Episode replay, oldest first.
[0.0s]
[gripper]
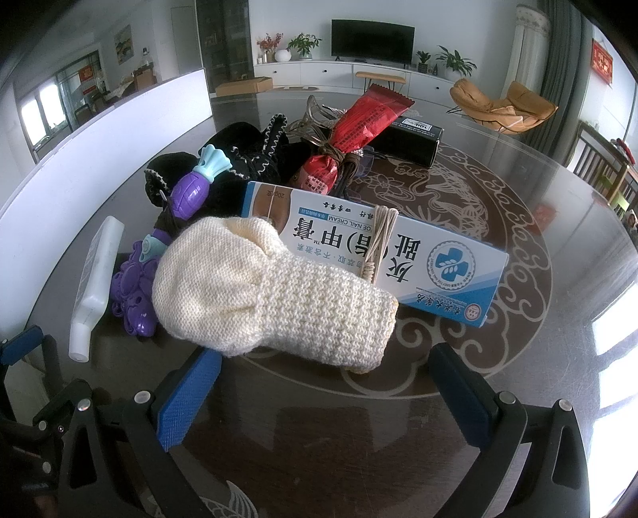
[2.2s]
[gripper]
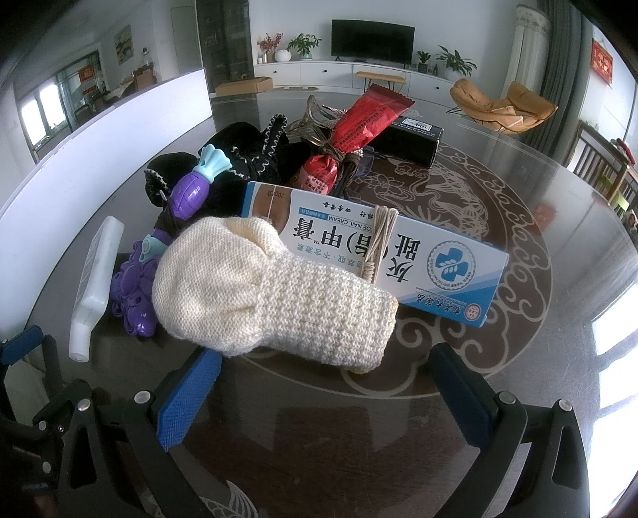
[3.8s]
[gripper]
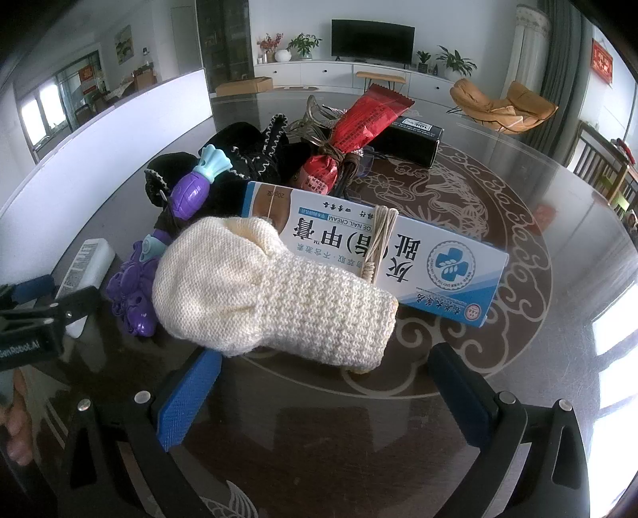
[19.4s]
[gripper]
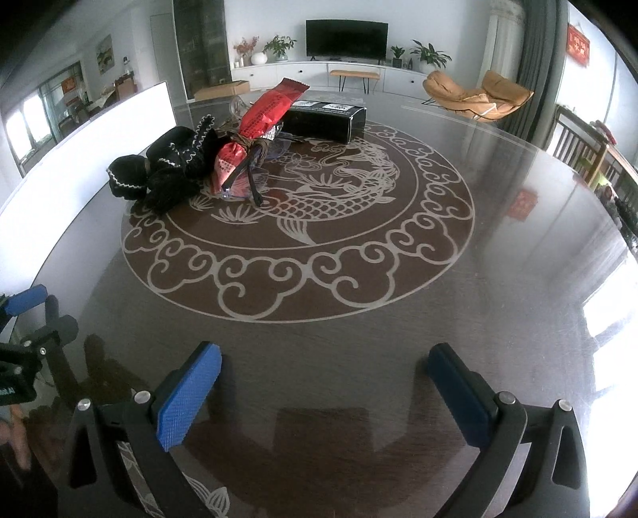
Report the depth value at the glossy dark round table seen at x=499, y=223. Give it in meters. 0.169
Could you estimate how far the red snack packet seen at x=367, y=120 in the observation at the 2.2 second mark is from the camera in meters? 0.153
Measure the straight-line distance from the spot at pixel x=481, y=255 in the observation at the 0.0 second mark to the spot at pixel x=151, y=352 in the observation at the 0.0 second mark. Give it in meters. 0.198
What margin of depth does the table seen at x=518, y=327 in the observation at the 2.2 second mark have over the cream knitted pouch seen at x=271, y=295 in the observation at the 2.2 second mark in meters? 0.038
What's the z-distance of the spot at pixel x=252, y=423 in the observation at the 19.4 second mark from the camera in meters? 0.090
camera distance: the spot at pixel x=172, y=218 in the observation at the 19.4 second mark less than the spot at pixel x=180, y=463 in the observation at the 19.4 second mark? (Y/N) N
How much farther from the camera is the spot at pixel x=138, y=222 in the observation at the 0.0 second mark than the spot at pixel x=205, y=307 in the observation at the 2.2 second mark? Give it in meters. 0.106
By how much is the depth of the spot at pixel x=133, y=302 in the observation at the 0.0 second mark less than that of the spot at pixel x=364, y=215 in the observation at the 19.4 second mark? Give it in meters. 0.054
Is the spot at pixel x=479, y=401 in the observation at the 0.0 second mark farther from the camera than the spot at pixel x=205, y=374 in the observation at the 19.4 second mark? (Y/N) N
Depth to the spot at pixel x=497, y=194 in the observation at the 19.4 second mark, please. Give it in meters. 0.197
